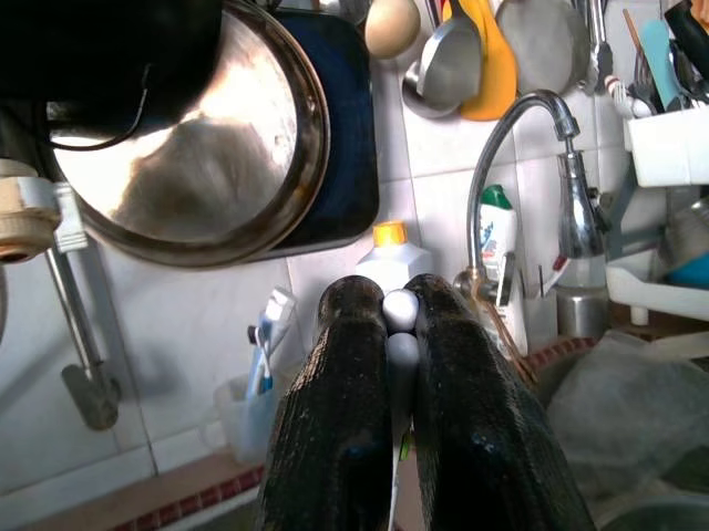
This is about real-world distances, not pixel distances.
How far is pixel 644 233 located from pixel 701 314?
224 millimetres

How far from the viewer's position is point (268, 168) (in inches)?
16.57

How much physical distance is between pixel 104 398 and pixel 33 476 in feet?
0.43

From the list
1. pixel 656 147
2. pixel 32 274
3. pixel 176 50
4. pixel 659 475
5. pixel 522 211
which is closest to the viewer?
pixel 176 50

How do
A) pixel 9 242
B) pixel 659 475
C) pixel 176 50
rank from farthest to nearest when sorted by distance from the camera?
pixel 659 475 > pixel 176 50 > pixel 9 242

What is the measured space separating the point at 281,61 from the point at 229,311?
276 millimetres

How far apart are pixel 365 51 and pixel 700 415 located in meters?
0.56

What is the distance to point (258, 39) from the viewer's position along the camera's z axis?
1.319ft

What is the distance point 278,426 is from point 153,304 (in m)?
0.46

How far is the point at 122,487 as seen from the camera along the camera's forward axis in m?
0.48

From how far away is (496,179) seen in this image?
2.223 feet

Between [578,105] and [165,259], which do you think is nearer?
[165,259]

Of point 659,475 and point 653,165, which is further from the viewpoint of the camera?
point 653,165

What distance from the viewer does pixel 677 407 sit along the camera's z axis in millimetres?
509

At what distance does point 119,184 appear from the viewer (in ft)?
1.30

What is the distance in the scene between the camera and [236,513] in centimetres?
43.5

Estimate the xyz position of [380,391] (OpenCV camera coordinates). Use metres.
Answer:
(0.003, 0.018, 0.063)

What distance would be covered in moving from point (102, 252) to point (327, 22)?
338mm

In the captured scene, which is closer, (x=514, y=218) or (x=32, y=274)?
(x=32, y=274)

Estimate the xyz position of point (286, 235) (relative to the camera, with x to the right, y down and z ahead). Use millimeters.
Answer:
(-75, -31, 475)

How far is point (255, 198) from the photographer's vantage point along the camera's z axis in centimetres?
42.3

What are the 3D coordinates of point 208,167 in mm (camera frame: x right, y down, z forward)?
(-136, -90, 410)

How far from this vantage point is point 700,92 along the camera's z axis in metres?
0.56
